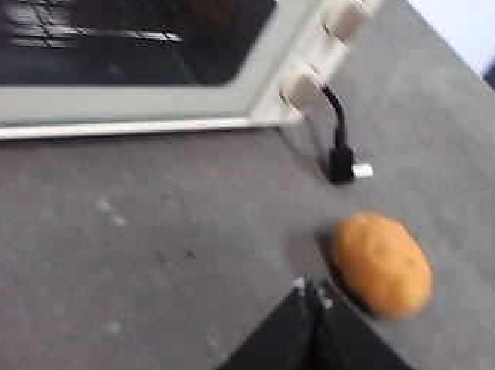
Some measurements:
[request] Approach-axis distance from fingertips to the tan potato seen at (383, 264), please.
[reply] 13.6 in
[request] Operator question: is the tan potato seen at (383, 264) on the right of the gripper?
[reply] yes
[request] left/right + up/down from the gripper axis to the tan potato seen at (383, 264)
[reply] 2.0 in to the right and 6.9 in down
